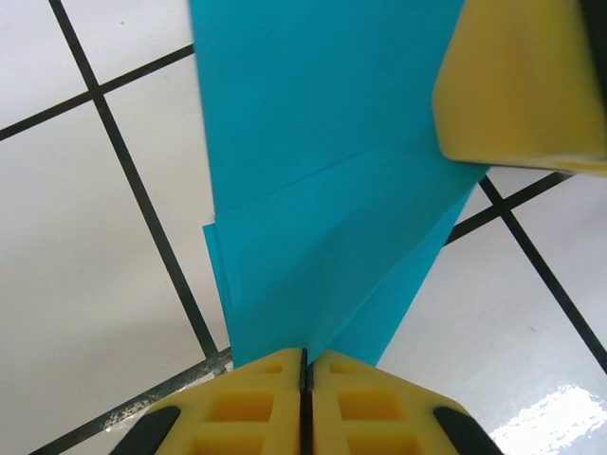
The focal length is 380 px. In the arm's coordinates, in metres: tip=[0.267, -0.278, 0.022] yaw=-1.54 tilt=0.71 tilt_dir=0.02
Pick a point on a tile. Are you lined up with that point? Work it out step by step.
Tile: pixel (96, 331)
Spot straight below the gripper: (306, 360)
Gap right in the picture ~ -0.063 m
Gap up in the picture ~ 0.008 m
Picture right, in the arm's axes = (cos(yaw), sin(yaw)) = (cos(-1.54), sin(-1.54)) = (0.031, -1.000)
Picture up, in the arm's axes = (-sin(yaw), cos(yaw)) = (1.000, 0.031)
Move = gap right * picture right + gap up * picture up = -0.063 * (0.031, -1.000) + 0.008 * (1.000, 0.031) = (0.006, 0.063) m
New position = tip + move = (0.267, -0.278) + (0.006, 0.063) = (0.273, -0.215) m
Length of the move = sqrt(0.006**2 + 0.063**2) = 0.063 m
Lined up (within 0.02 m)? 0.063 >= 0.02, so no
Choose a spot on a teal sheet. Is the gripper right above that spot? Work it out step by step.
Teal sheet: pixel (338, 194)
Spot straight below the gripper: (306, 360)
Gap right in the picture ~ 0.010 m
Gap up in the picture ~ 0.049 m
Picture right, in the arm's axes = (cos(yaw), sin(yaw)) = (cos(-1.54), sin(-1.54)) = (0.031, -1.000)
Picture up, in the arm's axes = (-sin(yaw), cos(yaw)) = (1.000, 0.031)
Move = gap right * picture right + gap up * picture up = 0.010 * (0.031, -1.000) + 0.049 * (1.000, 0.031) = (0.049, -0.008) m
New position = tip + move = (0.267, -0.278) + (0.049, -0.008) = (0.316, -0.286) m
Length of the move = sqrt(0.049**2 + (-0.008)**2) = 0.050 m
Lined up (within 0.02 m)? 0.050 >= 0.02, so no
